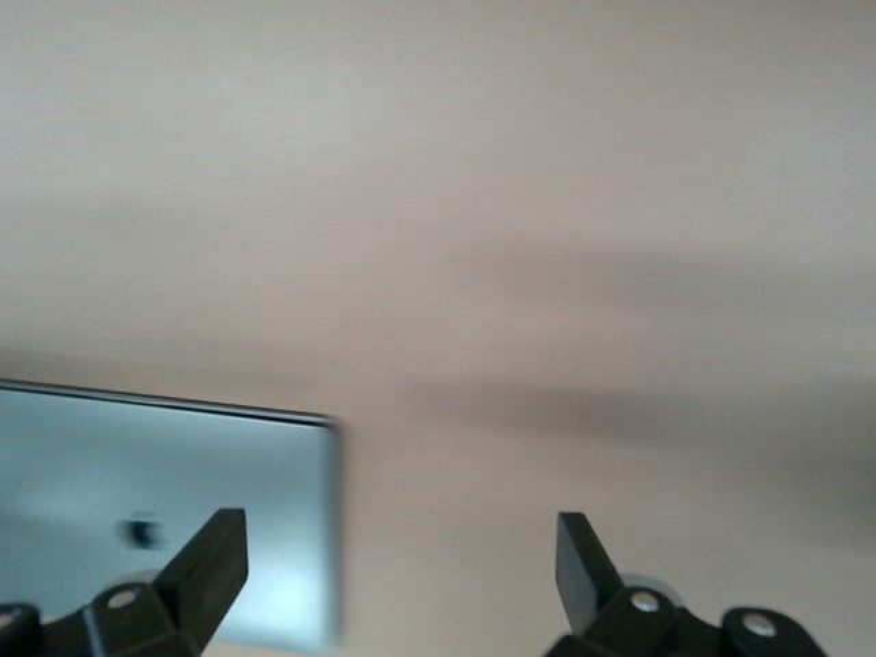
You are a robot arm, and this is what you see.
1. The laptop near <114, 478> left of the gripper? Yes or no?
Yes.
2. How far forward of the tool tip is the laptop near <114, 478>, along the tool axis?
23.0 centimeters.
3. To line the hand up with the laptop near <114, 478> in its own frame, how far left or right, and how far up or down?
Left 23.6 centimeters, down 8.0 centimeters.
